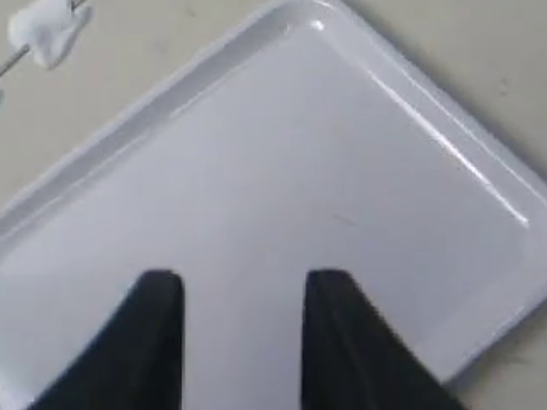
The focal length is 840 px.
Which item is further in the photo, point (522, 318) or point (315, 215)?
point (315, 215)

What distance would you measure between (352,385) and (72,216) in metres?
0.343

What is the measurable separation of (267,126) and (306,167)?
0.031m

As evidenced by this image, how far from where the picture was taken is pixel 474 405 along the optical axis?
0.330 m

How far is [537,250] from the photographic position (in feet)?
1.122

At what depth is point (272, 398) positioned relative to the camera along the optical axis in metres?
0.351

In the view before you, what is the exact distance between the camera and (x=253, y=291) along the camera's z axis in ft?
1.217

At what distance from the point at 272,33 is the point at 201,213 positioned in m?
0.102

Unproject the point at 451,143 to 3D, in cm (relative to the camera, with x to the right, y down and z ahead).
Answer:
(7.8, -2.7, 37.2)

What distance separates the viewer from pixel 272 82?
1.357 feet

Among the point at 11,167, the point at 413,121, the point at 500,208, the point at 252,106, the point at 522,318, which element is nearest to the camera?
the point at 522,318

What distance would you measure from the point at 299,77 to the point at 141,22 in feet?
0.351

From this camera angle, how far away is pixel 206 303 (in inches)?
14.77

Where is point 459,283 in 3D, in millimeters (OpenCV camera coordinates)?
(75, 31, 348)

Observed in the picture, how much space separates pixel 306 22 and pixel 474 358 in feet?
0.607

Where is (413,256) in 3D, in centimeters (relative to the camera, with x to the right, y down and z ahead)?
(5.9, 2.1, 35.7)

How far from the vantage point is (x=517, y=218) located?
352 mm

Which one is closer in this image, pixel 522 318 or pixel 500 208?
pixel 522 318

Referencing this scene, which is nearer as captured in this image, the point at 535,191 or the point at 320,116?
the point at 535,191

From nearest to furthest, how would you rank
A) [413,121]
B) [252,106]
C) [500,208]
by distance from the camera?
[500,208]
[413,121]
[252,106]

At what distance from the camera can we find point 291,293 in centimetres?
36.6

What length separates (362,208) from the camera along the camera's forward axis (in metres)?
0.373

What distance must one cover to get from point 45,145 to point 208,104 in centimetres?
9.4
